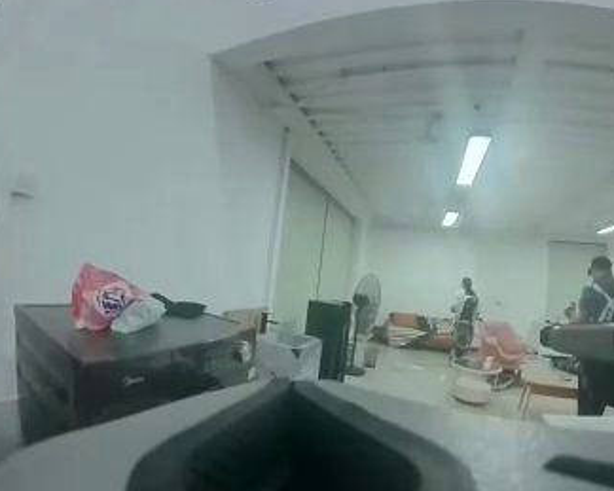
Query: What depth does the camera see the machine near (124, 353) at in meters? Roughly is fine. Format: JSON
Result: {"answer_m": 0.5}
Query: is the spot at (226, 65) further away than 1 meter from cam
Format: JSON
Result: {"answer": true}
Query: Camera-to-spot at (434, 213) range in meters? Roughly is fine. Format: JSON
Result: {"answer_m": 5.7}
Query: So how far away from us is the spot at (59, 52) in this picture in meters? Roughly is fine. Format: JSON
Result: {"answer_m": 0.8}
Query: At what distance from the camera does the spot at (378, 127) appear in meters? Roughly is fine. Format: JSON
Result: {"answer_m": 2.9}
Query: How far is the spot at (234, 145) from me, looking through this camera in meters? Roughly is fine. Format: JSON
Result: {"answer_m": 2.0}
